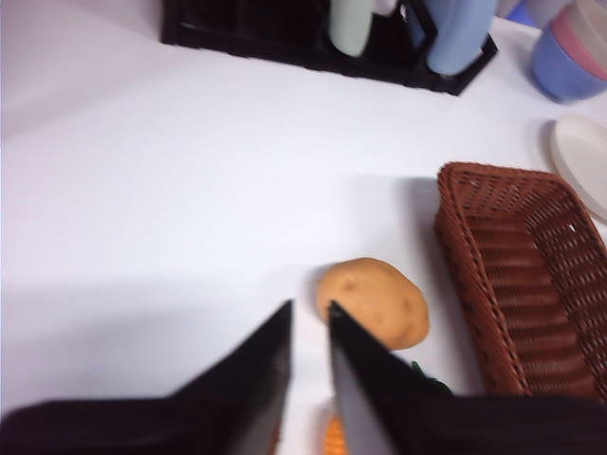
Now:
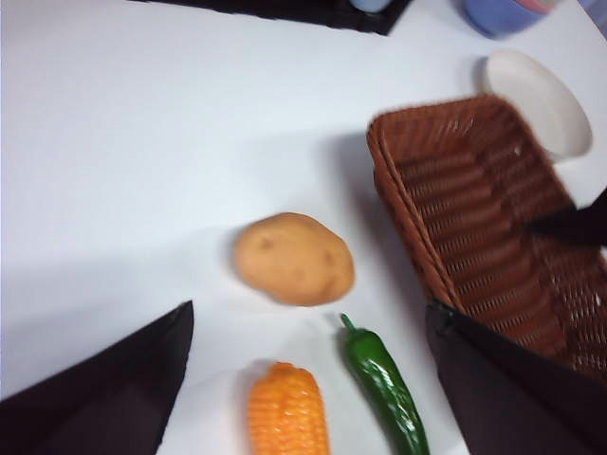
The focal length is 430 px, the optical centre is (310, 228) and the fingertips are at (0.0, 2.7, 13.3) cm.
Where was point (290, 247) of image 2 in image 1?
[372, 292]
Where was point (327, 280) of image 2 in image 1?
[405, 325]
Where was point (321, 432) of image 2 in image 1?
out of view
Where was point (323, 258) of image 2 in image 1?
[402, 304]
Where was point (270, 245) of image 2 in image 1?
[354, 288]
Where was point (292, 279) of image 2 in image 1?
[373, 321]
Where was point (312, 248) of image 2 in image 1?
[392, 295]
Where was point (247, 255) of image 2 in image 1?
[330, 294]
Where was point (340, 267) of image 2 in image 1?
[417, 315]
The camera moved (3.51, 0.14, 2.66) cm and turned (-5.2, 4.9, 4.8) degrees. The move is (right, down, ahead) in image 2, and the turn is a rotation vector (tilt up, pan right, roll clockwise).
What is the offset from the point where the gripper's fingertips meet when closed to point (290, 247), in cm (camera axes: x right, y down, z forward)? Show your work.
In image 1: (372, 292)
Lens distortion: small
With the camera's turn undone = (372, 292) rotated by (5.2, -4.9, -4.8) degrees = (338, 248)
Disparity in x = 338 − 290 = 48 px
Pixels from centre = 338 − 310 = 28 px
Depth = (focal length × move right − pixels from centre × move ahead) / disparity = (430 × 3.51 − 28 × 2.66) / 48 = (1509.3 − 74.48) / 48 = 1434.82 / 48 = 29.9 cm
Right of the camera = (x − centre x) × depth / focal length = (290 − 310) × 29.9 / 430 = -1.4 cm
Down from the camera = (y − centre y) × depth / focal length = (247 − 228) × 29.9 / 430 = 1.3 cm
Offset = (right, down, depth) − fingertips = (-1.4, 1.3, 29.9) − (0.0, 2.7, 13.3) = (-1.4, -1.4, 16.6) cm
Would the fingertips close on that exact spot? no
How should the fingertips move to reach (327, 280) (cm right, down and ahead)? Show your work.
In image 1: (405, 325)
Lens distortion: small
With the camera's turn undone = (405, 325) rotated by (5.2, -4.9, -4.8) degrees = (372, 277)
Disparity in x = 372 − 327 = 45 px
Pixels from centre = 372 − 310 = 62 px
Depth = (focal length × move right − pixels from centre × move ahead) / disparity = (430 × 3.51 − 62 × 2.66) / 45 = (1509.3 − 164.92) / 45 = 1344.38 / 45 = 29.9 cm
Right of the camera = (x − centre x) × depth / focal length = (327 − 310) × 29.9 / 430 = 1.2 cm
Down from the camera = (y − centre y) × depth / focal length = (280 − 228) × 29.9 / 430 = 3.6 cm
Offset = (right, down, depth) − fingertips = (1.2, 3.6, 29.9) − (0.0, 2.7, 13.3) = (1.2, 0.9, 16.6) cm
Would the fingertips close on that exact spot? no
